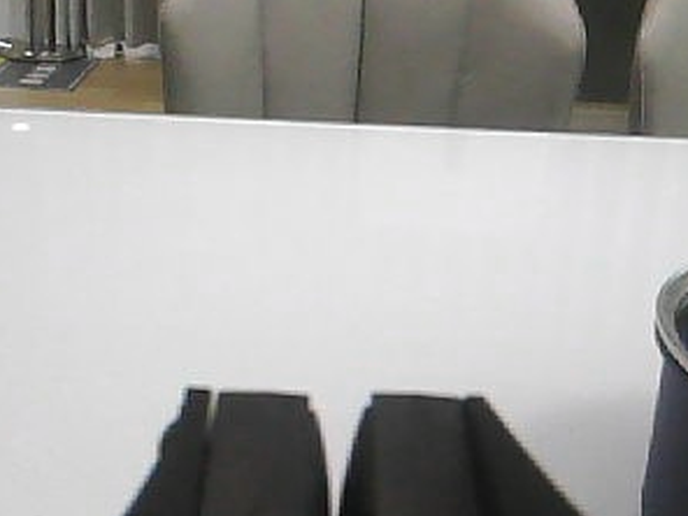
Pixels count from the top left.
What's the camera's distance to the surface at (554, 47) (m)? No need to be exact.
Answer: 1.27
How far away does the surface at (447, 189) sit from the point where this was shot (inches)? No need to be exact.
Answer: 31
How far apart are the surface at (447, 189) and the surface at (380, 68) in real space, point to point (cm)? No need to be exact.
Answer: 62
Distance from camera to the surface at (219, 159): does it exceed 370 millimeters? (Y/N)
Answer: Y.
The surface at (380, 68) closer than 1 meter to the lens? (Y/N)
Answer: N.
